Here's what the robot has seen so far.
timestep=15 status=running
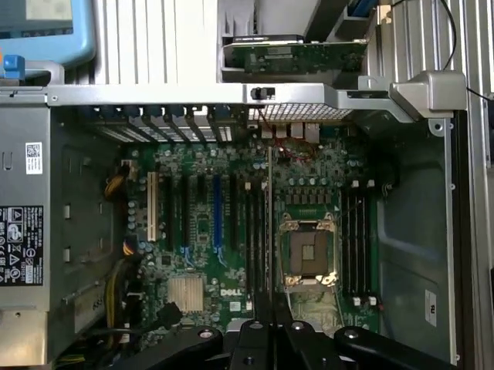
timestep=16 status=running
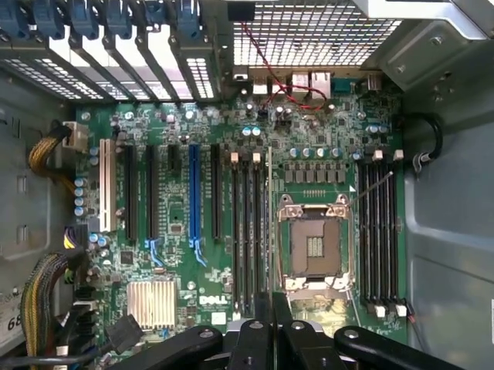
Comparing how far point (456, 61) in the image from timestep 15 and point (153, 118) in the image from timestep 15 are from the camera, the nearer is point (153, 118) in the image from timestep 15.
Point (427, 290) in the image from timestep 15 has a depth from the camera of 28.8 cm.
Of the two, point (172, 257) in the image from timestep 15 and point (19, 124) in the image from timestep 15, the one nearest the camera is point (19, 124) in the image from timestep 15.
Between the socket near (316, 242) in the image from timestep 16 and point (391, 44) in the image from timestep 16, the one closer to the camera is point (391, 44) in the image from timestep 16.
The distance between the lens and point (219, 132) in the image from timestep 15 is 33.2 cm.
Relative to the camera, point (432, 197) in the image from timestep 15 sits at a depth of 27.7 cm.
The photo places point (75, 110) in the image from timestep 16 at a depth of 29.2 cm.
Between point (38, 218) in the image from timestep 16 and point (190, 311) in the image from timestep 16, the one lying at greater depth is point (190, 311) in the image from timestep 16.
